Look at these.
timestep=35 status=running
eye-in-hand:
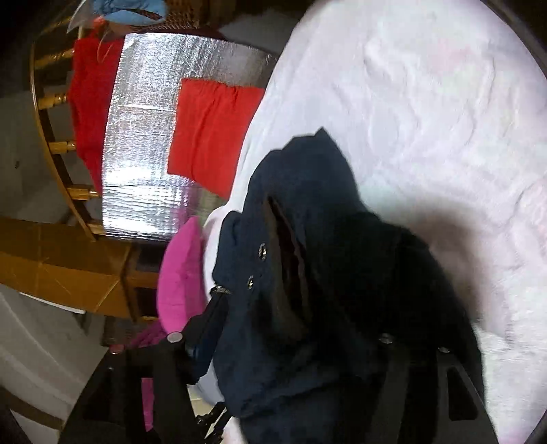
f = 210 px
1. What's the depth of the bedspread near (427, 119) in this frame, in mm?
94
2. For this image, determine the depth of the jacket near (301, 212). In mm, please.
144
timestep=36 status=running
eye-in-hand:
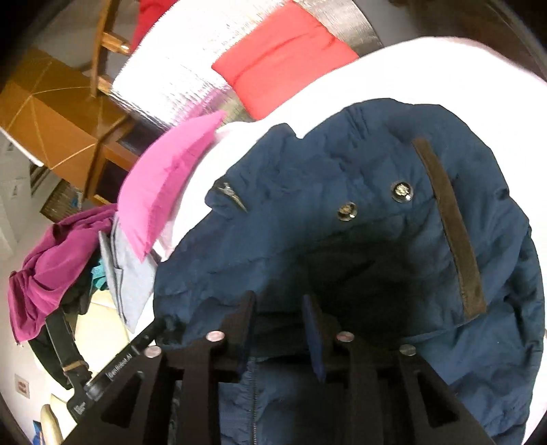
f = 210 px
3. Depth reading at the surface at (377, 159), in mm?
136
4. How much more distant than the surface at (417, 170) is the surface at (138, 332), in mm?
424
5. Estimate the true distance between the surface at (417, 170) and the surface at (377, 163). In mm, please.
31
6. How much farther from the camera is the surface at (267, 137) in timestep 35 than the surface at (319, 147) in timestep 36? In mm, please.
166
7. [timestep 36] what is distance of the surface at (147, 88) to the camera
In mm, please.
607
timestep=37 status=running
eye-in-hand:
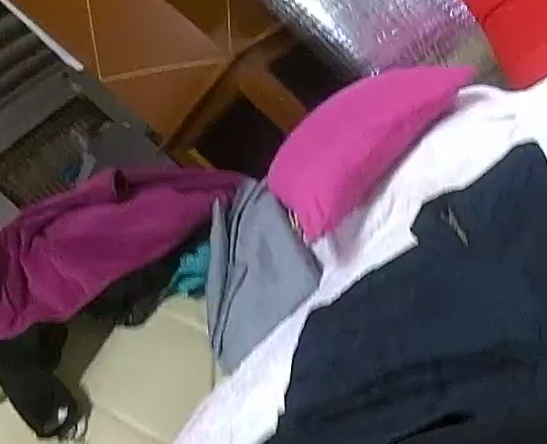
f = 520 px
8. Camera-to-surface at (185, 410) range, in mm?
976
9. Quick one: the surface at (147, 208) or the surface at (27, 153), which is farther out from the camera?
surface at (27, 153)
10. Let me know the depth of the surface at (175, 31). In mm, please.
1326
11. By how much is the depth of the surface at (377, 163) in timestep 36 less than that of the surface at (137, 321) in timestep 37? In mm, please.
972
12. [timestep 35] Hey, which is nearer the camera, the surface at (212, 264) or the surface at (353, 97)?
surface at (353, 97)
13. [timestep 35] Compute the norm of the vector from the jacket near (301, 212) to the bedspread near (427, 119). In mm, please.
113
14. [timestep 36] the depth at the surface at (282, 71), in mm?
473
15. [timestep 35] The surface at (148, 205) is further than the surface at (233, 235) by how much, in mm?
544
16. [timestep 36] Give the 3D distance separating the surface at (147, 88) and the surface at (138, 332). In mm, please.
991
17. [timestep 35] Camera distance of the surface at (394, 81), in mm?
111
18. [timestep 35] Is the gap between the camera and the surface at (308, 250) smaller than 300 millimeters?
yep
